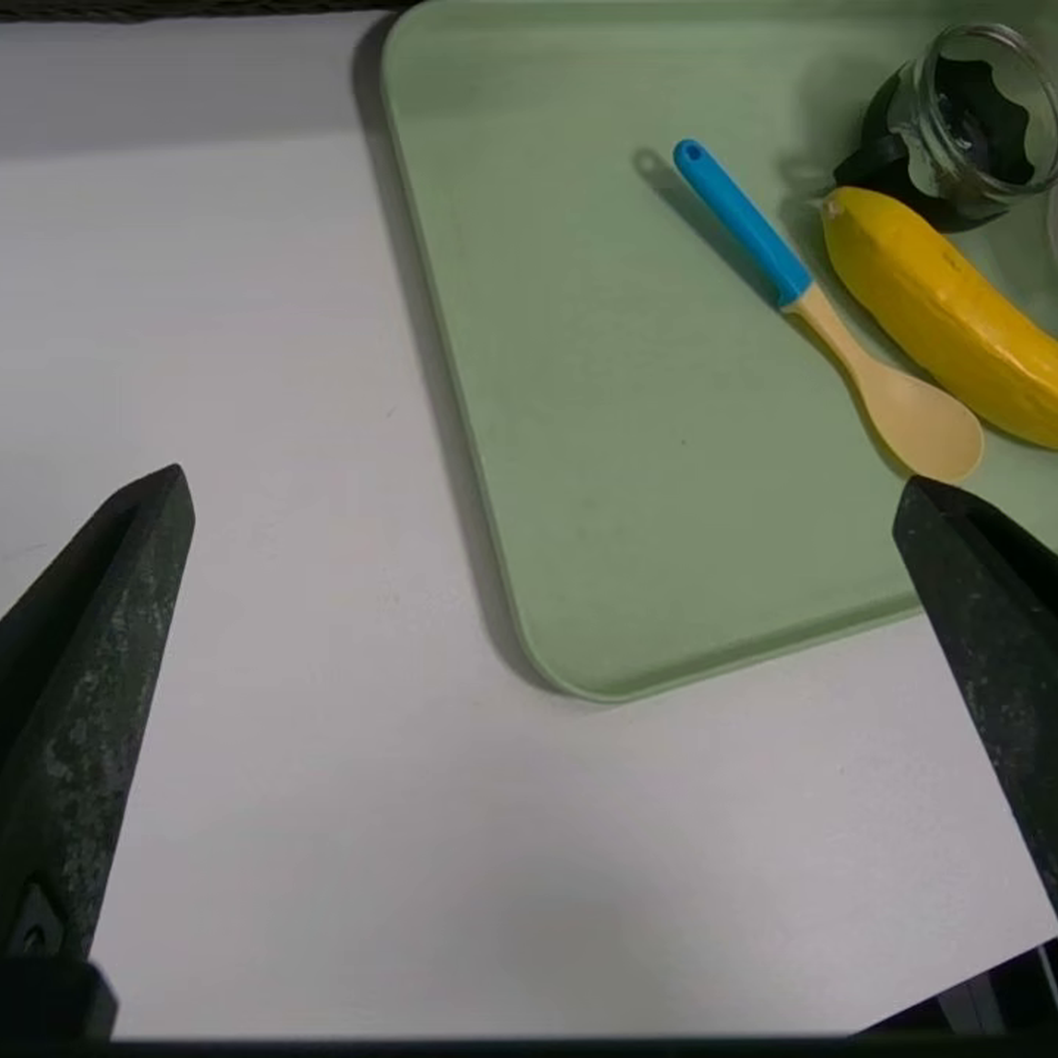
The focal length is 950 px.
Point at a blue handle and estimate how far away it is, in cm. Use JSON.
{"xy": [695, 163], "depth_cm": 36.1}
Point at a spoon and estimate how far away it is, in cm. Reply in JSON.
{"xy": [923, 423], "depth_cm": 38.9}
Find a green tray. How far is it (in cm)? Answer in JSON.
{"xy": [688, 479], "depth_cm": 36.0}
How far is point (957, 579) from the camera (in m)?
0.110
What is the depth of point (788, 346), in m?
0.384
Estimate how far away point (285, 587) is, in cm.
31.1
